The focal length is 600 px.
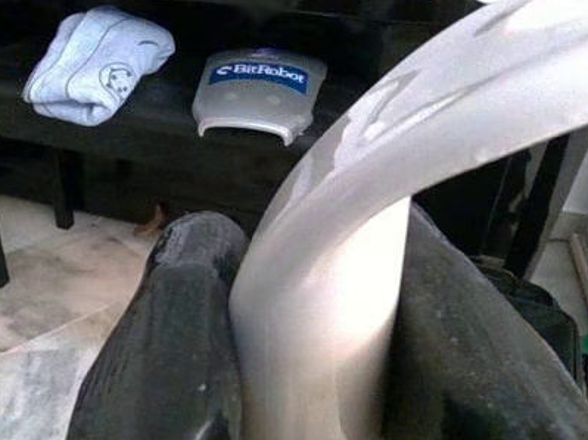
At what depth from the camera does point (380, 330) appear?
0.219 ft

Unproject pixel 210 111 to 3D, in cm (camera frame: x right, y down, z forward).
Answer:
(-11.5, -15.0, 80.4)

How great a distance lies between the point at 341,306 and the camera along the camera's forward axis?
0.062 m

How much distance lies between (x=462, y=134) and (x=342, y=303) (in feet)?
0.076

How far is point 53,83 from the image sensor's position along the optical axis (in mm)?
814

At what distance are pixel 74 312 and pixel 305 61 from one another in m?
0.640

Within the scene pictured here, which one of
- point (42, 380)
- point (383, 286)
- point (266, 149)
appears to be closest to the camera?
point (383, 286)

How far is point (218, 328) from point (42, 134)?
92.5 centimetres

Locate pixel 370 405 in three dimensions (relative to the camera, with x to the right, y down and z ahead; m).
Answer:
(0.009, 0.023, 0.072)

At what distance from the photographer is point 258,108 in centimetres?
80.2

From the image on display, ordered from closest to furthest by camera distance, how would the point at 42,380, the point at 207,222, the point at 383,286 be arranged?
the point at 383,286 → the point at 207,222 → the point at 42,380

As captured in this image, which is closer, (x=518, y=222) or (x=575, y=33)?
(x=575, y=33)

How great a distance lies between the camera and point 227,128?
2.601ft

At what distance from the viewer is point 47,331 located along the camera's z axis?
41.14 inches

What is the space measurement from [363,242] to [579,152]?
0.947 m

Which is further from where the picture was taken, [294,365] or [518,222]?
[518,222]

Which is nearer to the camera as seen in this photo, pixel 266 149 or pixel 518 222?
pixel 266 149

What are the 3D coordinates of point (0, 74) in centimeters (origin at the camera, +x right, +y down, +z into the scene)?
(-47.6, -23.9, 92.1)

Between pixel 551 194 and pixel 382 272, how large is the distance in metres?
0.956

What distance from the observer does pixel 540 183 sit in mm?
951

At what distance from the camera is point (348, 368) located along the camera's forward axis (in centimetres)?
6.7

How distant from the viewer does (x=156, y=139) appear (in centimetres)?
83.3

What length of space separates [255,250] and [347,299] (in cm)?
1.1
